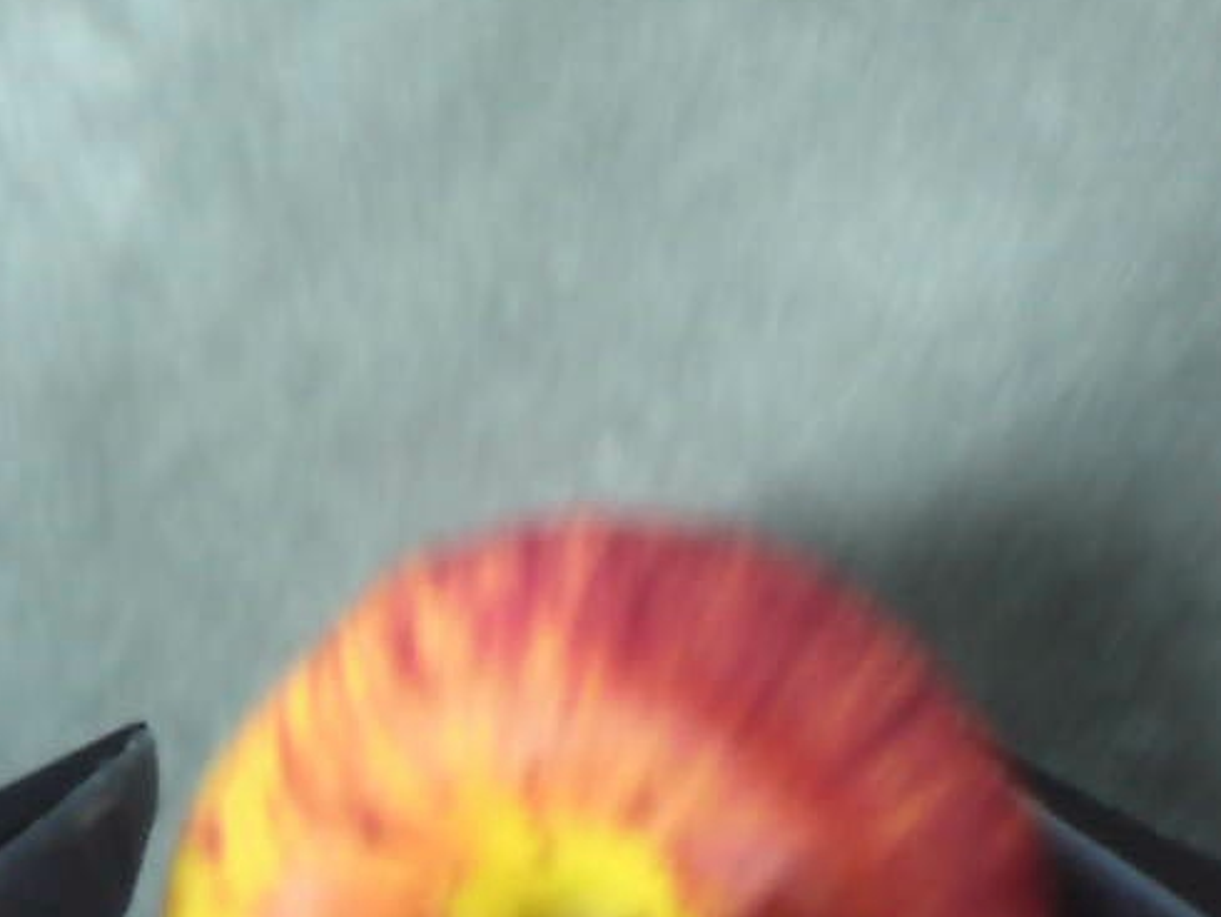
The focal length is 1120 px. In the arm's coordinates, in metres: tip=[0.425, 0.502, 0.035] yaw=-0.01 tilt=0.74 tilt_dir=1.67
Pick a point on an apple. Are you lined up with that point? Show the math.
Apple: at (614, 793)
Where the gripper would land if lowered vertically: (557, 754)
Error right in the picture: about 0.009 m
Error up in the picture: about -0.013 m
Picture right, in the arm's axes = (cos(yaw), sin(yaw)) = (cos(-0.01), sin(-0.01)) = (1.000, -0.010)
Picture up, in the arm's axes = (-sin(yaw), cos(yaw)) = (0.010, 1.000)
Move = error right * picture right + error up * picture up = 0.009 * (1.000, -0.010) + (-0.013) * (0.010, 1.000) = (0.009, -0.013) m
Goal = tip + move = (0.425, 0.502) + (0.009, -0.013) = (0.434, 0.489) m
Length of the move = sqrt(0.009^2 + (-0.013)^2) = 0.016 m
Lined up (within 0.02 m)? 0.016 < 0.02, so yes
